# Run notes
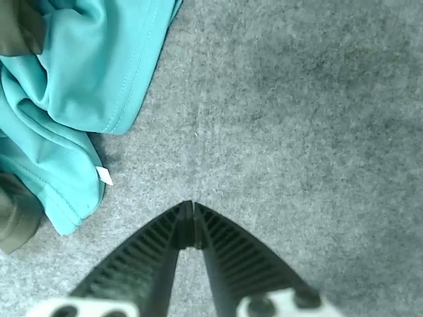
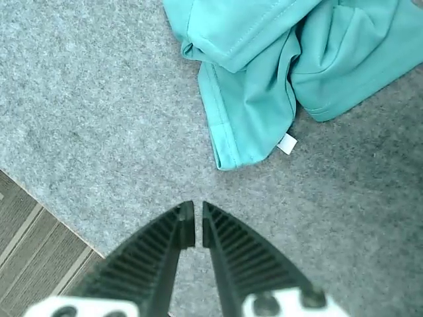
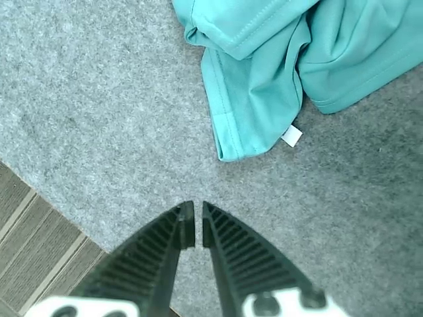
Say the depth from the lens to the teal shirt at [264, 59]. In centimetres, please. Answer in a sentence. From the lens, the teal shirt at [264, 59] is about 21.5 centimeters away.
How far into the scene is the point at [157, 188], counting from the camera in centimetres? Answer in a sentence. From the lens, the point at [157, 188] is about 27.0 centimeters away.
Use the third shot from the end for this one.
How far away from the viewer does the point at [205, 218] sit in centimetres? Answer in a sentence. The point at [205, 218] is at a depth of 12.1 centimeters.
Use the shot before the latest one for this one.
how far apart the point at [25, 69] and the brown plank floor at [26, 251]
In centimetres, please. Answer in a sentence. The brown plank floor at [26, 251] lies at a distance from the point at [25, 69] of about 103.6 centimeters.
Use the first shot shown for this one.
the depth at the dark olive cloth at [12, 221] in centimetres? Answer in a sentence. The camera sees the dark olive cloth at [12, 221] at a depth of 20.6 centimeters.
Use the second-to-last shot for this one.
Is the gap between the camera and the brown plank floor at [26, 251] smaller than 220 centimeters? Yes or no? yes
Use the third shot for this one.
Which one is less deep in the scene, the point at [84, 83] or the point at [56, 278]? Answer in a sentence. Out of the point at [84, 83] and the point at [56, 278], closest to the camera is the point at [84, 83].
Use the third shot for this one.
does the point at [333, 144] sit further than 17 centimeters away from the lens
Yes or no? yes
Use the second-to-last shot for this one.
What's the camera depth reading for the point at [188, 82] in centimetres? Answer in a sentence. Relative to the camera, the point at [188, 82] sits at a depth of 26.3 centimeters.
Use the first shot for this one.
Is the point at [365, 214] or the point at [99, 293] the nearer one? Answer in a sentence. Of the point at [365, 214] and the point at [99, 293], the one in front from the camera's view is the point at [99, 293].
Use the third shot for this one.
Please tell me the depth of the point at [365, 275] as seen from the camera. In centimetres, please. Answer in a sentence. The distance from the camera to the point at [365, 275] is 25.3 centimeters.
